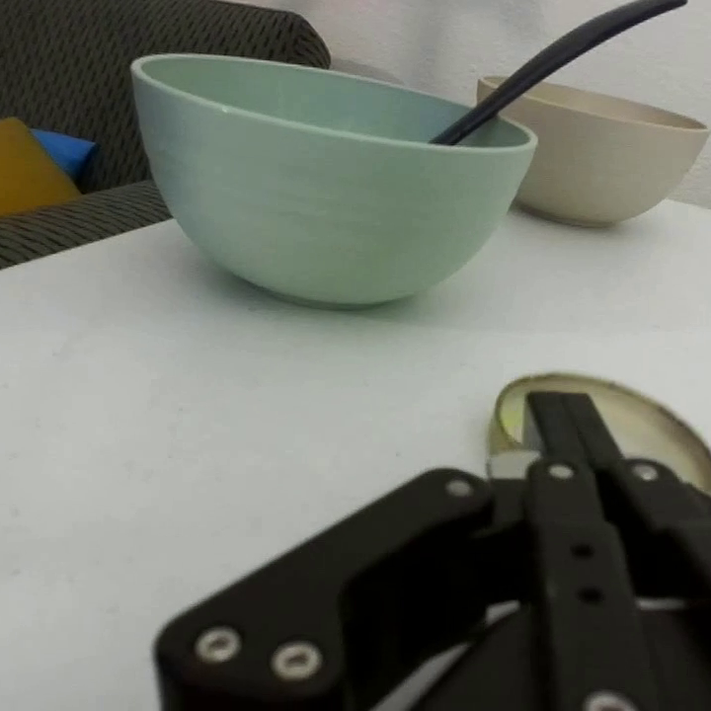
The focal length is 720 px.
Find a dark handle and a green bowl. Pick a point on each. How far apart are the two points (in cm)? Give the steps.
Dark handle: at (538, 67), depth ≈ 30.0 cm
Green bowl: at (341, 210), depth ≈ 22.0 cm
Difference in the image plane ≈ 10.4 cm
Depth difference = 30.0 - 22.0 = 8.0 cm
Straight-line distance = √(difference in the image plane² + depth difference²) = √(10.4² + 8.0²) = 13.1 cm
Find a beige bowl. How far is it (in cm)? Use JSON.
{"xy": [617, 149], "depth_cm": 40.7}
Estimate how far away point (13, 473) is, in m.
0.16
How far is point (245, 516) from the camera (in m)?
0.17
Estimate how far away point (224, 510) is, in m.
0.17
